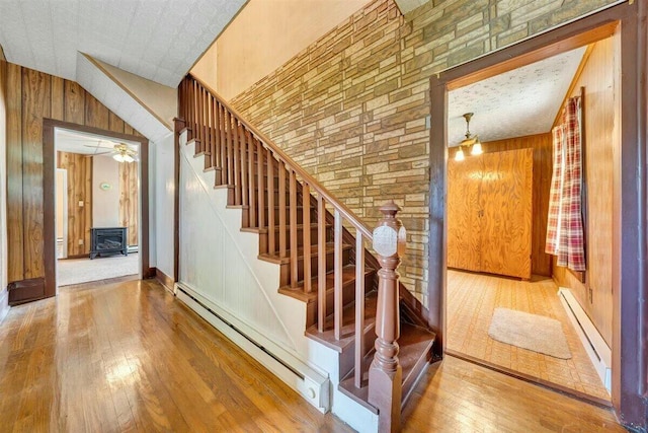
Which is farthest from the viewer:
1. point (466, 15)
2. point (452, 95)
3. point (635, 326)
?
point (452, 95)

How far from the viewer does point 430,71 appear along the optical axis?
1798 mm

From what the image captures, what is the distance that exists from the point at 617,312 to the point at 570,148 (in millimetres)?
1845

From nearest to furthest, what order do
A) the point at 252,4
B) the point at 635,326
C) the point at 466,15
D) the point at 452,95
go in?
the point at 635,326 < the point at 466,15 < the point at 452,95 < the point at 252,4

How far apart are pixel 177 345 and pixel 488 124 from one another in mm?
4556

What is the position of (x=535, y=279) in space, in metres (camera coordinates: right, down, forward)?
(3.34, 0.99, 3.84)

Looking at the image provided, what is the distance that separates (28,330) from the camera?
2119mm

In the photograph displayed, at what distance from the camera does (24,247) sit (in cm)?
274

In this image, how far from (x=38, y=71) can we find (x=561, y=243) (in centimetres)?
592

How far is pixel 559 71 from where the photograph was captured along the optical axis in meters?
2.28

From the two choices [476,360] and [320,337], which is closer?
[320,337]

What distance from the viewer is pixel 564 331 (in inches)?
85.7

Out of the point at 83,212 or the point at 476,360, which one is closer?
the point at 476,360

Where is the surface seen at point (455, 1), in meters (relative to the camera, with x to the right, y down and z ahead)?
(0.91, -1.49, 1.68)

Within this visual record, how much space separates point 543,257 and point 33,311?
677cm

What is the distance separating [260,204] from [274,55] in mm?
2540

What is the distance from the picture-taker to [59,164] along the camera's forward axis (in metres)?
5.47

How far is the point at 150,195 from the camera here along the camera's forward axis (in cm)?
371

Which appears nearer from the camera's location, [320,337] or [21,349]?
[320,337]

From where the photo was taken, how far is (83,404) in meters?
1.32

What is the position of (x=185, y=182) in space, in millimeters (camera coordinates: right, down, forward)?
(-1635, -407, 2875)

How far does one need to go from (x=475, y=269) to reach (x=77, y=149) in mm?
8486

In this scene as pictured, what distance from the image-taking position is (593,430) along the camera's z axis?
1199 mm
